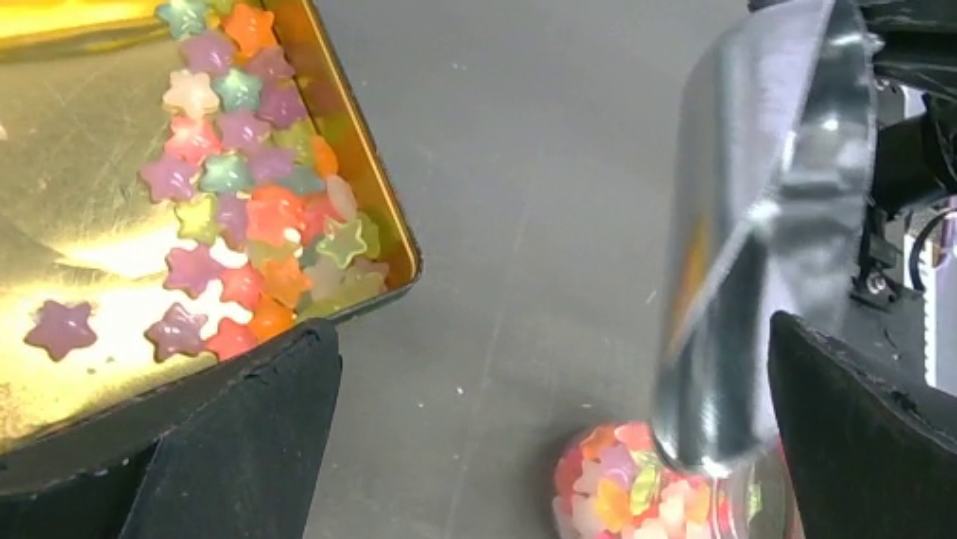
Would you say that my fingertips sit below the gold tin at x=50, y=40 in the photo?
Yes.

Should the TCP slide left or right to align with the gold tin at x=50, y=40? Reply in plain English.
It's left for the gold tin at x=50, y=40.

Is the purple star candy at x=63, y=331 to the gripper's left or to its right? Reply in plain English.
Left.

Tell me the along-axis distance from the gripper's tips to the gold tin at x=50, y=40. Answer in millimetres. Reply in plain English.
Looks like 165mm.

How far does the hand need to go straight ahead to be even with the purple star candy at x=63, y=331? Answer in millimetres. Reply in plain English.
About 64mm along the axis.

